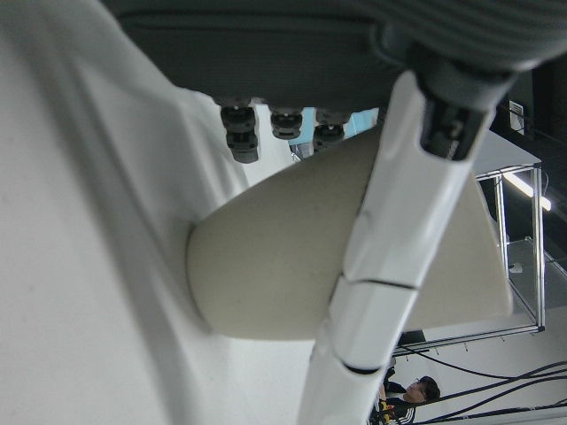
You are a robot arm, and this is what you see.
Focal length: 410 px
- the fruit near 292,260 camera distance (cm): not in this picture
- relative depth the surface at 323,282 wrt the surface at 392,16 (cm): 5
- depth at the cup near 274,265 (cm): 13
